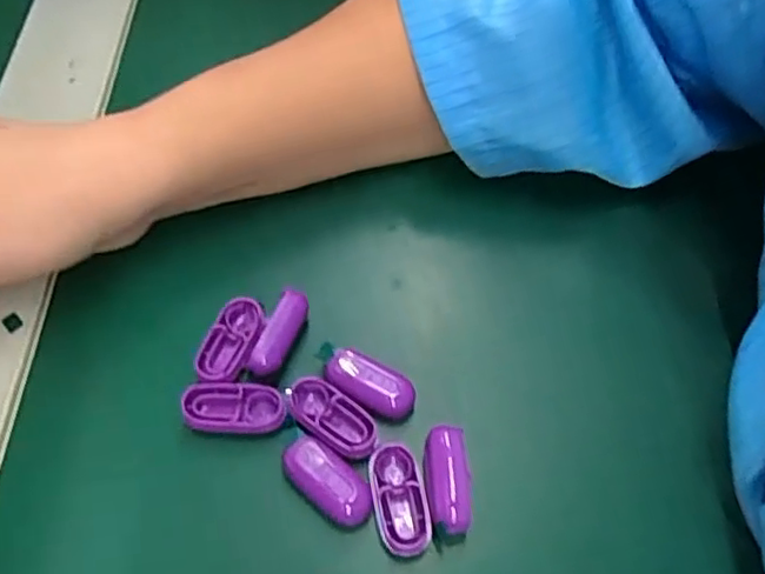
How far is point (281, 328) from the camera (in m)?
0.250
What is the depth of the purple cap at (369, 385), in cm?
24.7
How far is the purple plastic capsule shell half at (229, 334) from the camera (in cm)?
25.4
